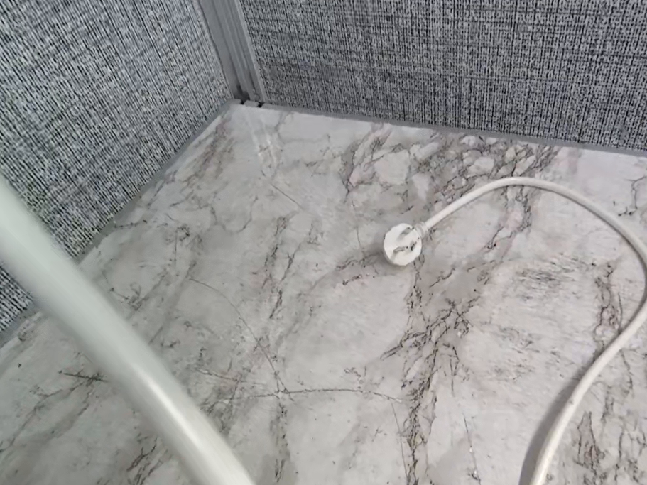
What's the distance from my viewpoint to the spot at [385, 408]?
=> Close to 32.9 centimetres.
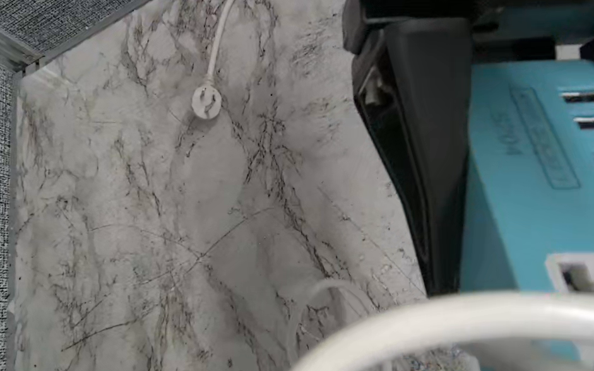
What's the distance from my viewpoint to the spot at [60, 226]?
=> Close to 50.2 centimetres.
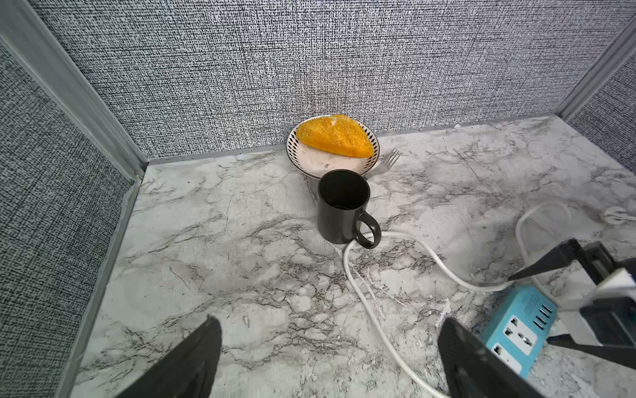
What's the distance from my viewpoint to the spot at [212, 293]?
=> Close to 33.5 centimetres.
